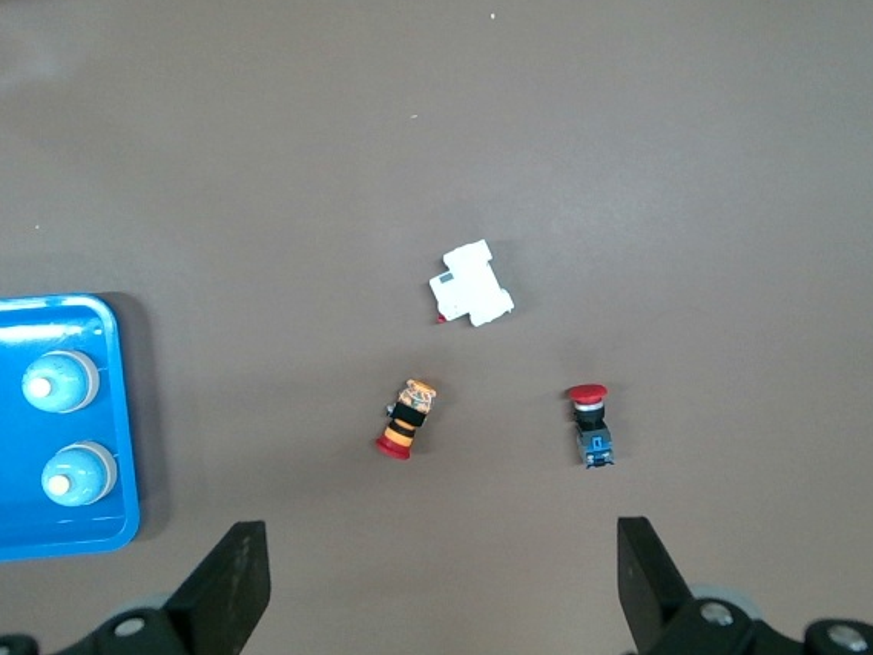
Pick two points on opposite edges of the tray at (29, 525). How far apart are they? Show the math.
Real size ~ 26.5 cm
Edges: (63, 295), (63, 554)
Apparent size = 554 - 295 = 259 px
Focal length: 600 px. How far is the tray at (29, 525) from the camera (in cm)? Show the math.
Depth = focal length * real size / apparent size = 600 * 26.5 / 259 = 61.4 cm
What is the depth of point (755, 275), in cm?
61.1
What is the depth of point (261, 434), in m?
0.622
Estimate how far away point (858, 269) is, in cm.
61.1
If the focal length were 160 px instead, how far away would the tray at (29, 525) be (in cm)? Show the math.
Depth = focal length * real size / apparent size = 160 * 26.5 / 259 = 16.4 cm
